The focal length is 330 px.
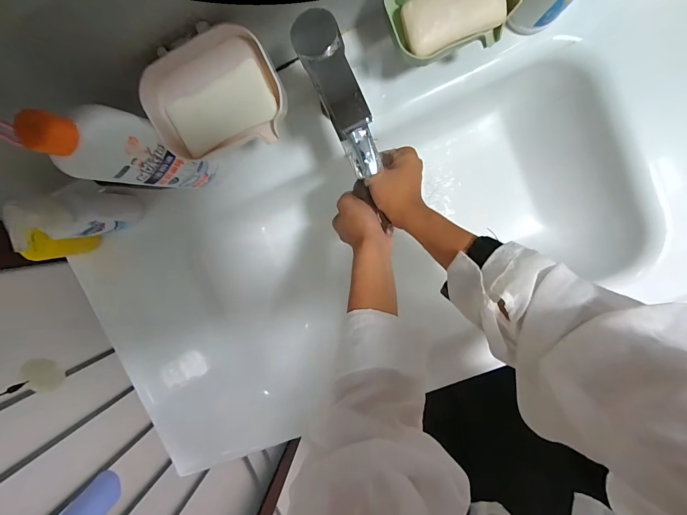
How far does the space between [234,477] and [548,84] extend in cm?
93.1

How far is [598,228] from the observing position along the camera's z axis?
19.25 inches

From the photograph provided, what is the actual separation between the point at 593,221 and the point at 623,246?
0.171ft

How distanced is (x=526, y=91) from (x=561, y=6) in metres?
0.142

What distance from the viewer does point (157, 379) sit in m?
0.549

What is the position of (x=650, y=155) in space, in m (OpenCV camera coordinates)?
(0.588, -0.195, 0.628)

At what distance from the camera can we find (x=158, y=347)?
54.3cm

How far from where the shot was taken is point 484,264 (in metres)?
0.306

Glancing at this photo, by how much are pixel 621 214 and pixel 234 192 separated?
58.8 centimetres

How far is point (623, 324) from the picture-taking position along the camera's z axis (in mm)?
231

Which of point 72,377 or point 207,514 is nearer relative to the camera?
point 72,377

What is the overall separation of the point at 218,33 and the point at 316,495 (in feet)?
1.351

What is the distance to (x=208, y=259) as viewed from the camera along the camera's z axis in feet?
1.836

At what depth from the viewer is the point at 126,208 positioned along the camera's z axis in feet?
1.613

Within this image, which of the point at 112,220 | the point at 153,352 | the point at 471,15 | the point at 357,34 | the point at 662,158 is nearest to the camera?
the point at 471,15

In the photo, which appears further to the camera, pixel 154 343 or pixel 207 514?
pixel 207 514

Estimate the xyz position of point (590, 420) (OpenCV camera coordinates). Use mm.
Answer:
(161, 106, 214)

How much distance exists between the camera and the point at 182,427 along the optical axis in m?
0.560

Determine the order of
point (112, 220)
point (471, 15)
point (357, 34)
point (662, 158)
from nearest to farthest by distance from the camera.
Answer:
point (471, 15) → point (357, 34) → point (112, 220) → point (662, 158)

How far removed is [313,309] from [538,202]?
17.13 inches

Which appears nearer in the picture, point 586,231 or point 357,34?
point 357,34

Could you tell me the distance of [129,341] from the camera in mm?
534

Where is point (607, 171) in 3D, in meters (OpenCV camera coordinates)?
(0.366, -0.119, 0.455)
